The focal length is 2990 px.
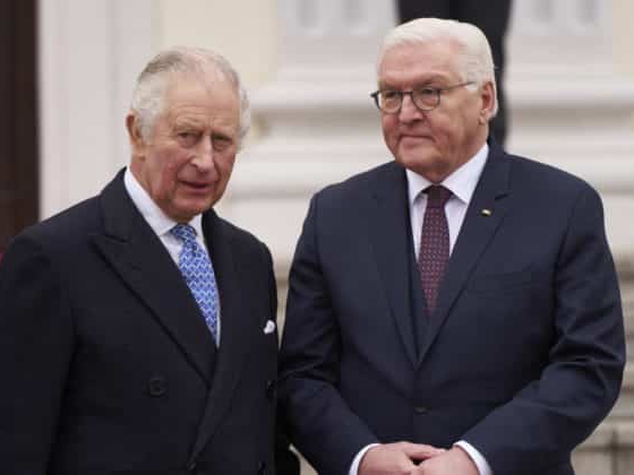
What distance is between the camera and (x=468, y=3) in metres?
8.63

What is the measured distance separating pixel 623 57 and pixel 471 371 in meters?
5.54

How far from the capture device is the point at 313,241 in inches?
210

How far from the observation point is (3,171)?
35.3ft

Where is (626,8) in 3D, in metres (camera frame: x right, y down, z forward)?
(1.09, -0.80, 10.47)

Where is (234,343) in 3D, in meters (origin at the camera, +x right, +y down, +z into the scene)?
(-0.13, 0.17, 4.88)

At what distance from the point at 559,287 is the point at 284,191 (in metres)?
4.67

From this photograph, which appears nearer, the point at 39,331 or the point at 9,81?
the point at 39,331

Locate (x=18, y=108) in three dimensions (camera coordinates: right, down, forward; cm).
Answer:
(-107, -46, 1069)

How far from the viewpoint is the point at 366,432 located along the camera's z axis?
5082 mm

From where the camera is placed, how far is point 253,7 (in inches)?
403

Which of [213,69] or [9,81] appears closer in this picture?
[213,69]

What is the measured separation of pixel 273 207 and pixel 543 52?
45.9 inches

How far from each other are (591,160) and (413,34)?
4.96 meters

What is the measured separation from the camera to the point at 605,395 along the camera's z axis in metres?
5.04

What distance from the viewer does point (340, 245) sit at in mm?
5284

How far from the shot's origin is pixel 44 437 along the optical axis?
15.0 feet

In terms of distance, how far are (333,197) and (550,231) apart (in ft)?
1.63

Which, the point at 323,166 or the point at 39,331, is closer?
the point at 39,331

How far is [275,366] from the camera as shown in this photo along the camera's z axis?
16.8 feet

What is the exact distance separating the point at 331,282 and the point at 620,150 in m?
4.83
